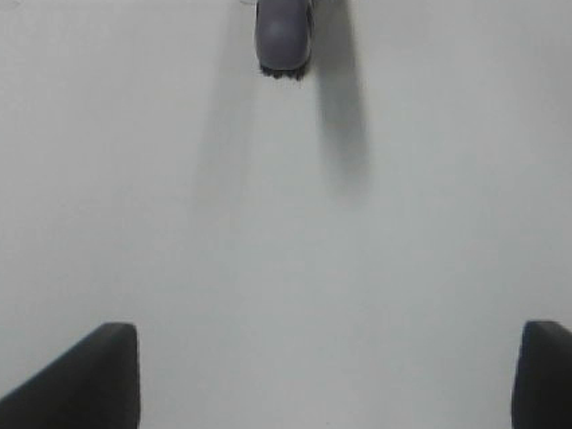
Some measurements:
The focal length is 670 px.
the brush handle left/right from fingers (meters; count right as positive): -0.019
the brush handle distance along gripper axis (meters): 0.286
